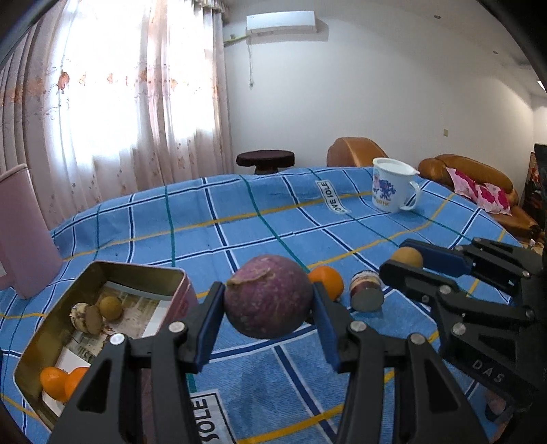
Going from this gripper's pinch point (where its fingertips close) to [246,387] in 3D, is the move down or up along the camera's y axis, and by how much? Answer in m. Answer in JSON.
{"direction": "down", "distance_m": 0.082}

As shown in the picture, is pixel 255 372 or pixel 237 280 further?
pixel 255 372

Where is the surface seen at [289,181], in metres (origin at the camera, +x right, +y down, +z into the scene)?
(0.043, -0.102, 0.401)

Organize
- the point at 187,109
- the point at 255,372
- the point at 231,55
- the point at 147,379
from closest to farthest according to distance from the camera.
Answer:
the point at 147,379, the point at 255,372, the point at 187,109, the point at 231,55

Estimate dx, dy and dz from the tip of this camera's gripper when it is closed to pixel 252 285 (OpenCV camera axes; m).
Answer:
(-0.007, -0.011, -0.037)

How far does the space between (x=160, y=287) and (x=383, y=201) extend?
418 mm

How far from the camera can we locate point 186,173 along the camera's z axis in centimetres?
160.1

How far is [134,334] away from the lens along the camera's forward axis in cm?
16.0

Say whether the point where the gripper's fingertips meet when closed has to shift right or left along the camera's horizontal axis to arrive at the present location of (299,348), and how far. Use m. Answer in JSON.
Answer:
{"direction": "right", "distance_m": 0.027}

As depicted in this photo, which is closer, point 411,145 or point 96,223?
point 96,223

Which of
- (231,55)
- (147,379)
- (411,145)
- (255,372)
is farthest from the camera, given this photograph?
(411,145)

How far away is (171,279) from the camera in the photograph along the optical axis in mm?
189

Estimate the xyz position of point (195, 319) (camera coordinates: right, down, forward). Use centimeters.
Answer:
(-3.1, 3.8, 8.2)

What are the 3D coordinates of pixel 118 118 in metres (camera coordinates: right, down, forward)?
(-0.872, -0.674, 0.848)

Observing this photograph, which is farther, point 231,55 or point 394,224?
point 231,55

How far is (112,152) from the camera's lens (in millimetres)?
876

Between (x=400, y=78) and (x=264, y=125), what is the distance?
73.38 inches

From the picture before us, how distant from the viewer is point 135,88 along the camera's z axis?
2.878 feet

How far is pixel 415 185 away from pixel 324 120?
219.4 centimetres

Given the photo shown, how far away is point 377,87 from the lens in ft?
5.744

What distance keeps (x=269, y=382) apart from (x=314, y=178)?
0.380m

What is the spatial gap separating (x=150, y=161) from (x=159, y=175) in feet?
0.388

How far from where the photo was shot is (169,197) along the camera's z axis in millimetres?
353

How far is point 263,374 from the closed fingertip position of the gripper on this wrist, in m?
0.076

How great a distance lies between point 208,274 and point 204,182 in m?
0.208

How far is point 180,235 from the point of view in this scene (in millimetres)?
322

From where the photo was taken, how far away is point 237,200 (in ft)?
1.222
